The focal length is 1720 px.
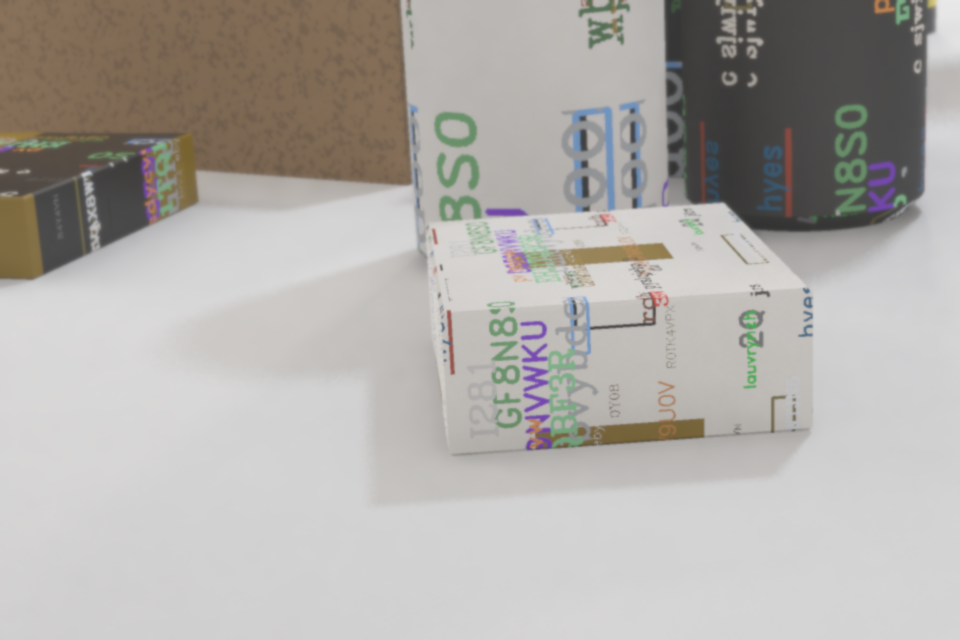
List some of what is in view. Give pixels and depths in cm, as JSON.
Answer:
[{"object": "box", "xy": [615, 330], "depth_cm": 33.8}]

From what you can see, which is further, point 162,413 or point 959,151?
point 959,151

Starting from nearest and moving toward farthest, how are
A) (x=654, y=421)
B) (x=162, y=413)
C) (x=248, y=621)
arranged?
(x=248, y=621)
(x=654, y=421)
(x=162, y=413)

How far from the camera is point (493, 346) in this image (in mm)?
338

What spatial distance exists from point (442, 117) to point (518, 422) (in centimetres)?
14.9

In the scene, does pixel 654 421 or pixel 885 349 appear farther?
pixel 885 349

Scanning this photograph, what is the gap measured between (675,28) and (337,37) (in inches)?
4.75

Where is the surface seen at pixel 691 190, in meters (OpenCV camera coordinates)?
(0.066, -0.040, 0.533)

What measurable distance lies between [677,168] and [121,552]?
13.23 inches

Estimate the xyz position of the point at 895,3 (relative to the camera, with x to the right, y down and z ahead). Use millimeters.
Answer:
(120, -91, 495)

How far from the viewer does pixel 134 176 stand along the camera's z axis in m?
0.559

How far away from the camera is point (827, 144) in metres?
0.500

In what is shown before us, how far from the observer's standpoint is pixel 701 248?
0.375 metres

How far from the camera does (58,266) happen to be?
0.518 meters

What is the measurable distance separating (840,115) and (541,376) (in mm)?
196

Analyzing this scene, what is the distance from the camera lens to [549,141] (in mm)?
460

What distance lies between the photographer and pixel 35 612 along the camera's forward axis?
0.283m

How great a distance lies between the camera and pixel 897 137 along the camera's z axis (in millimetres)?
507
